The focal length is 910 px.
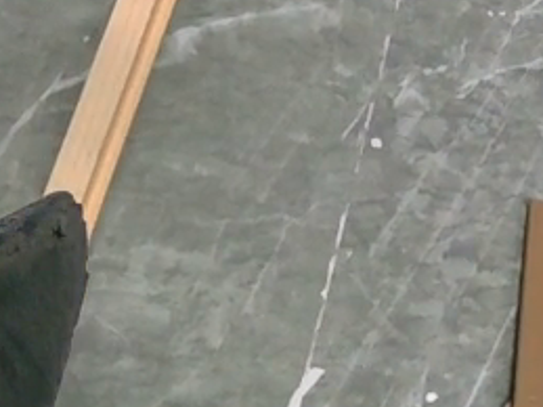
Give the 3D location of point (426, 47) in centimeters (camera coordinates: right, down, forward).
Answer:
(8.9, -8.9, 50.6)

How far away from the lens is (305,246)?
0.461 meters

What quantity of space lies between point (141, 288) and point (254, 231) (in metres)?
0.062

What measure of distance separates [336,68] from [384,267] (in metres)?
0.109

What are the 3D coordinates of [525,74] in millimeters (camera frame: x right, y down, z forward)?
(159, -80, 547)

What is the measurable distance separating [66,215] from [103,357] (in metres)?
0.273

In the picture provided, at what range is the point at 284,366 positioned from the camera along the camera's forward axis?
45.4 centimetres

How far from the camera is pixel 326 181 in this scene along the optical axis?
468 millimetres

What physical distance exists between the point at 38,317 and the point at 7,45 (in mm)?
275

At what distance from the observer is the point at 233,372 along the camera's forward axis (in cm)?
44.0

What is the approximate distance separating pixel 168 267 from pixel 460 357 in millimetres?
187

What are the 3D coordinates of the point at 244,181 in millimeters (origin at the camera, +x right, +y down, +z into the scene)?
(-12, -11, 444)

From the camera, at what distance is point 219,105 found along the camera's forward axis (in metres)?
0.437

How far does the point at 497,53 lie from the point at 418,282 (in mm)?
150

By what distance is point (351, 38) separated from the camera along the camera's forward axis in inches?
18.81

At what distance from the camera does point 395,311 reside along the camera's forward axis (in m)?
0.491

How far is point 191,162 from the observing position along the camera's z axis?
0.430m

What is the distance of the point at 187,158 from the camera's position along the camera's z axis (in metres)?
0.428
